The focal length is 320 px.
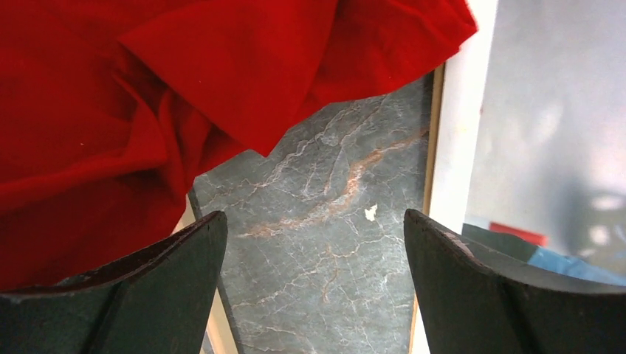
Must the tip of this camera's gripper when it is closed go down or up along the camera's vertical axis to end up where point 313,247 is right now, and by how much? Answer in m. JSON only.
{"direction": "down", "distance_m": 0.026}

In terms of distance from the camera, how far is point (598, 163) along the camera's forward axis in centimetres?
12.9

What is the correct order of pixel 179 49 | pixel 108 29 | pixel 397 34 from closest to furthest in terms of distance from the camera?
1. pixel 397 34
2. pixel 179 49
3. pixel 108 29

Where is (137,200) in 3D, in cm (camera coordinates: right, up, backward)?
(-8.1, -1.0, -14.3)

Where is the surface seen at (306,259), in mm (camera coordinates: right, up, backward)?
(-7, -54, -209)

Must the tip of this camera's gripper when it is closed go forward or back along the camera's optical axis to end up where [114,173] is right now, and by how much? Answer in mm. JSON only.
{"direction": "back", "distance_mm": 38}

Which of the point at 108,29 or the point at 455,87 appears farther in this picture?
the point at 108,29

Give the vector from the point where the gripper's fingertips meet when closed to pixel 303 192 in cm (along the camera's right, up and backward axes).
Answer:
(-0.7, 1.0, -4.5)

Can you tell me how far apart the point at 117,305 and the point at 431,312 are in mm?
98

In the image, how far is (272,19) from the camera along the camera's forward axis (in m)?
0.14

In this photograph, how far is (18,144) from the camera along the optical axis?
0.14 meters

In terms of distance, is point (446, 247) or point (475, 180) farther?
point (475, 180)

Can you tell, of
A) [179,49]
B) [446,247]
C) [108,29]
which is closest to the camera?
[446,247]

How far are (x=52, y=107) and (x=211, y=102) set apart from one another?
0.250ft

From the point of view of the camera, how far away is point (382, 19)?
0.12 meters

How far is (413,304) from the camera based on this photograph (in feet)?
0.61

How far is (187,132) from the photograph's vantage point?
164 millimetres

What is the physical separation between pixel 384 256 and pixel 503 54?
11.7 centimetres

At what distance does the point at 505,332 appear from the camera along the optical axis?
2.70 inches

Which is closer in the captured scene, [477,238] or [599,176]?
[599,176]

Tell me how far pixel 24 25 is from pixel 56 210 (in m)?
0.11

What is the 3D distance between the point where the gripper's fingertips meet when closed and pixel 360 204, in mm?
41

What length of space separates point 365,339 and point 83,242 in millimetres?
173

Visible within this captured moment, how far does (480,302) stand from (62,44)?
212mm

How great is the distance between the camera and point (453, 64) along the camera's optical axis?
13.5 centimetres

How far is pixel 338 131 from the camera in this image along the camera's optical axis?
173 millimetres

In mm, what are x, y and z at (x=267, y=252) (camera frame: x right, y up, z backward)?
(-35, -52, -221)
